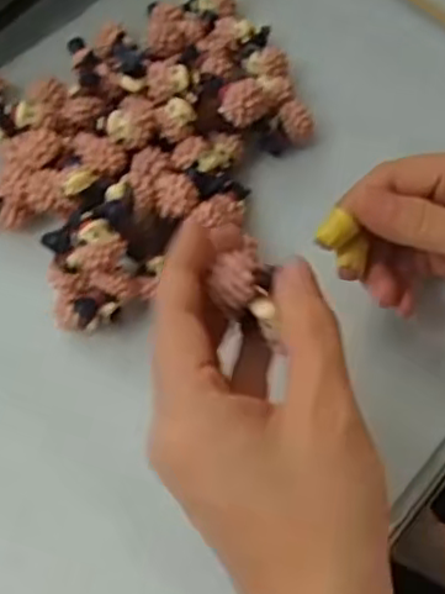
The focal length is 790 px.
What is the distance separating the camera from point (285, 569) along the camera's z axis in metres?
0.227

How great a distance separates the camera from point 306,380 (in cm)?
24.0

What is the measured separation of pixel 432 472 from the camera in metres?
0.332

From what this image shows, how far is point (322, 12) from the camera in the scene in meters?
0.450

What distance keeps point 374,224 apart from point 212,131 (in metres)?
0.125

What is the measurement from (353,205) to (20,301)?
176 mm

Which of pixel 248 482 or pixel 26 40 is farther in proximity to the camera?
pixel 26 40

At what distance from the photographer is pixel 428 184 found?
317mm

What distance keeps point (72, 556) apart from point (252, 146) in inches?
8.31

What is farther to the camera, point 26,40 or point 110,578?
point 26,40

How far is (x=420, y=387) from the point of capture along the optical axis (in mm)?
346

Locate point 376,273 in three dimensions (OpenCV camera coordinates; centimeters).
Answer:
(6.5, -1.0, 33.1)

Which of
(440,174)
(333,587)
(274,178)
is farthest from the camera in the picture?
(274,178)

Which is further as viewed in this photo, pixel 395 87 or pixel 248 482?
pixel 395 87

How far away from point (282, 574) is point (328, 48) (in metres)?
0.311

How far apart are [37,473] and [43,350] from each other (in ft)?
0.188

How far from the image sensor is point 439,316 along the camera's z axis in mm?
356

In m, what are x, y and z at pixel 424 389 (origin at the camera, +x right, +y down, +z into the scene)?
(0.088, 0.040, 0.346)

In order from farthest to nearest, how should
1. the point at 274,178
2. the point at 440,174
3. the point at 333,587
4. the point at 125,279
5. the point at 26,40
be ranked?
the point at 26,40, the point at 274,178, the point at 125,279, the point at 440,174, the point at 333,587

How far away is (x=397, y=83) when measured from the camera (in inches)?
17.38

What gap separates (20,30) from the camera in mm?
489

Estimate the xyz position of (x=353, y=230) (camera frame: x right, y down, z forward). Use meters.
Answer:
(0.053, -0.027, 0.321)

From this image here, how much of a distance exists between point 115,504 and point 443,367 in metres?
0.150
